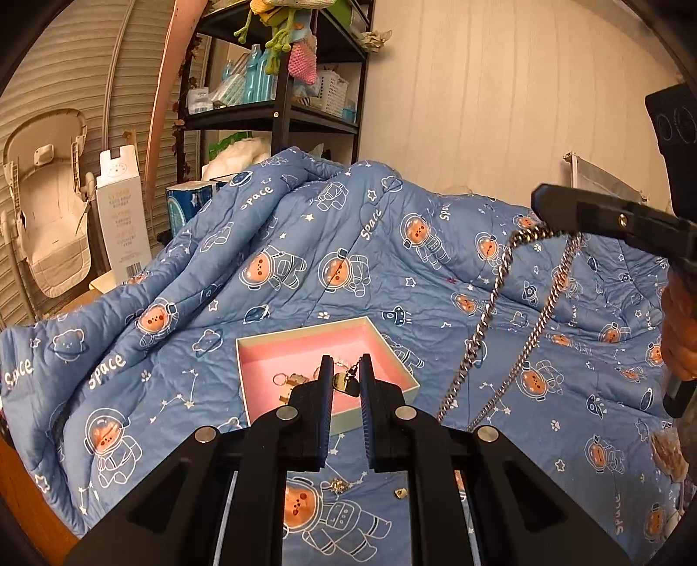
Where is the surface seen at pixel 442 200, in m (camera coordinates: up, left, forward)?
(0.247, -0.252, 0.648)

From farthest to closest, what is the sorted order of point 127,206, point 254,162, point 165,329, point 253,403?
point 254,162, point 127,206, point 165,329, point 253,403

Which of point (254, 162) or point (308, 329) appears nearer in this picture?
point (308, 329)

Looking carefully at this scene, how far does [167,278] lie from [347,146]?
126.3 centimetres

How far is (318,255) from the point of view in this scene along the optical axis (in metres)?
0.48

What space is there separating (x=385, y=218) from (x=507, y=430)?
0.44 m

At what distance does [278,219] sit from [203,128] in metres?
0.72

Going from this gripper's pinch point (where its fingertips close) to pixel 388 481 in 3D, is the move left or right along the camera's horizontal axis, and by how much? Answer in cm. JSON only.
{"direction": "right", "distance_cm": 4.4}

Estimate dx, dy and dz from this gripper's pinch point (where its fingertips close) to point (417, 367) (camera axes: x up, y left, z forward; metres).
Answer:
(-0.079, -0.106, 0.259)

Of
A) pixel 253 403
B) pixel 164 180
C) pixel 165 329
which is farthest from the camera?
pixel 164 180

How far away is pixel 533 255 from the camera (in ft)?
1.83

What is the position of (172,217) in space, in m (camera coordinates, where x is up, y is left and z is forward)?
(0.199, 0.456, 0.567)

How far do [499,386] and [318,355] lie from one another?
29.3cm

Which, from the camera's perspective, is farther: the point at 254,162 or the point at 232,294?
the point at 254,162

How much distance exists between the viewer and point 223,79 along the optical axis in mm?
673

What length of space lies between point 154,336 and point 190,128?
0.84 metres

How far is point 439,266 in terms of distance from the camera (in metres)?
0.57

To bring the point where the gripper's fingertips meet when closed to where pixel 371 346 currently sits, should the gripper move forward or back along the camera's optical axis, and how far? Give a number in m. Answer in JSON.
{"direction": "forward", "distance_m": 0.275}

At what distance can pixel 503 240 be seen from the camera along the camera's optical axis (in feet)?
1.85

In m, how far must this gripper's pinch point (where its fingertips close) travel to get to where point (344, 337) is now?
0.28

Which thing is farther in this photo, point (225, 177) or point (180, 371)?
point (225, 177)

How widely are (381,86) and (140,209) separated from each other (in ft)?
4.28

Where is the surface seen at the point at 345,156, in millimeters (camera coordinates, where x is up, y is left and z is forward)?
(764, 15, 1359)

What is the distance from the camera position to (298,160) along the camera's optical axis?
62.5cm

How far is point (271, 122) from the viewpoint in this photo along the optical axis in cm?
75.1

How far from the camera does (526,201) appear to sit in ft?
3.74

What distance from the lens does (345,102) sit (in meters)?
1.07
